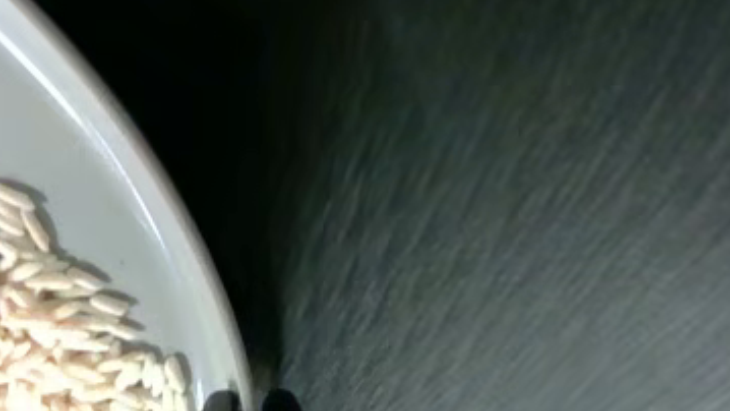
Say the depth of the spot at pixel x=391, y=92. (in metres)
about 0.085 metres

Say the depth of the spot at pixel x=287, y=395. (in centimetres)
about 8.9 centimetres

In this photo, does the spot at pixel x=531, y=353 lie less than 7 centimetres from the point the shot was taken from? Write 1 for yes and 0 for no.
0

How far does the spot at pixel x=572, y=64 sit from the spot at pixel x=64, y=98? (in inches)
about 2.6 inches

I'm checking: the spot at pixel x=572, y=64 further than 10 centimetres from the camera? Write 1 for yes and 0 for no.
0

